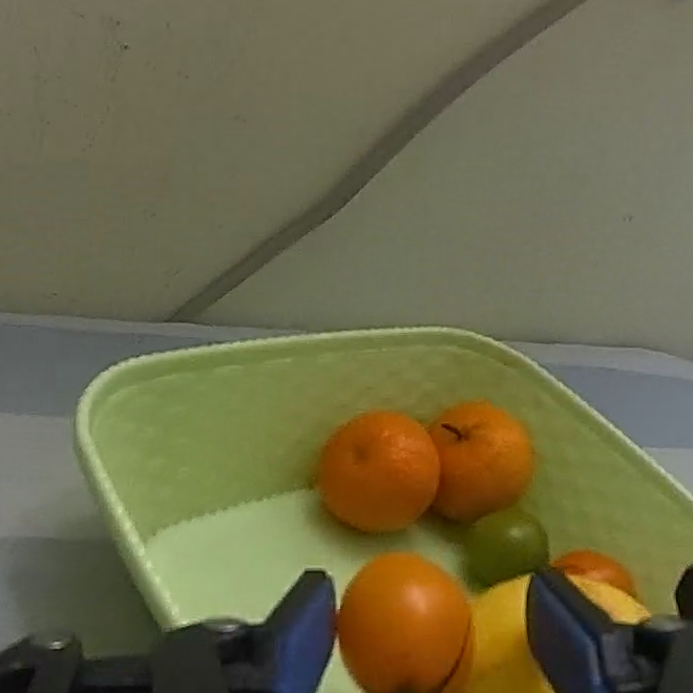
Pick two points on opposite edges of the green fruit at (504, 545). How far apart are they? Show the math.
Real span ≈ 2.8 cm
Edge pixels: (463, 560), (545, 531)
Span in the image = √((545 - 463)² + (560 - 531)²) = 87 px
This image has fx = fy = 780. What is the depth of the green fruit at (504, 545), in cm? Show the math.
Distance = focal length × real span / span in the image = 780 × 2.8 / 87 = 25.1 cm
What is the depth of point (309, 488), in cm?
26.1
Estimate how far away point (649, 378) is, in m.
0.457
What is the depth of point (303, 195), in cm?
31.9
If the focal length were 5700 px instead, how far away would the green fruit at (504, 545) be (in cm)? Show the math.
Distance = focal length × real span / span in the image = 5700 × 2.8 / 87 = 183.4 cm
